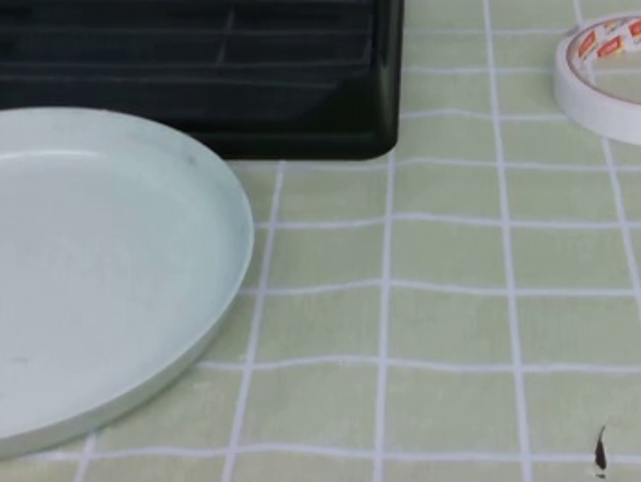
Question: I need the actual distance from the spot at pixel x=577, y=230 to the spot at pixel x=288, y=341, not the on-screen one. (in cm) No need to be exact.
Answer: About 13 centimeters apart.

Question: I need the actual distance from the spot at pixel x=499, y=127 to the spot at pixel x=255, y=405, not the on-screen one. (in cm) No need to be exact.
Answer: About 20 centimeters apart.

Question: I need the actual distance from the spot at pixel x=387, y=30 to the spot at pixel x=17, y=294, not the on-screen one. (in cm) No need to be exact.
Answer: About 21 centimeters apart.

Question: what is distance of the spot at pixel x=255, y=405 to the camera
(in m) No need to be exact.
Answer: 0.39 meters or so.

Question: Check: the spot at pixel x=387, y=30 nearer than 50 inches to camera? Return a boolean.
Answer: True

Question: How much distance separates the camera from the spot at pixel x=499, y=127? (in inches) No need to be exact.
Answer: Around 20 inches.

